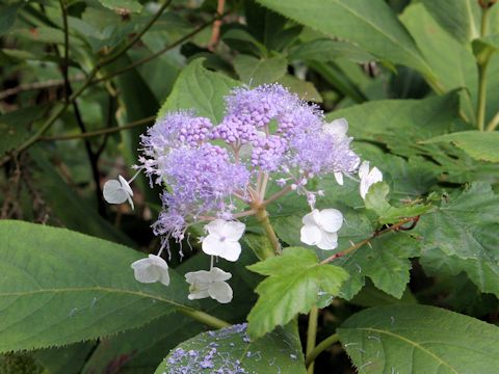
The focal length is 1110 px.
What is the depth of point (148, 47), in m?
0.923
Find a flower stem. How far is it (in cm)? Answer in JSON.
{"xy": [482, 75], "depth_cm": 79.0}
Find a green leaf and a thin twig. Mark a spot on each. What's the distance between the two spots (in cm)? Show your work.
Green leaf: pixel (402, 122), depth ≈ 78.1 cm
Thin twig: pixel (100, 131), depth ≈ 84.6 cm
Difference in the image plane ≈ 22.2 cm
Depth difference = 84.6 - 78.1 = 6.5 cm
Total distance = sqrt(difference in the image plane^2 + depth difference^2) = sqrt(22.2^2 + 6.5^2) = 23.1 cm
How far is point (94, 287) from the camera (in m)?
0.645
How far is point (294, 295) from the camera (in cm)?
54.3
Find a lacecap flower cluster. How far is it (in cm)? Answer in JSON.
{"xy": [239, 176], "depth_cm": 56.3}
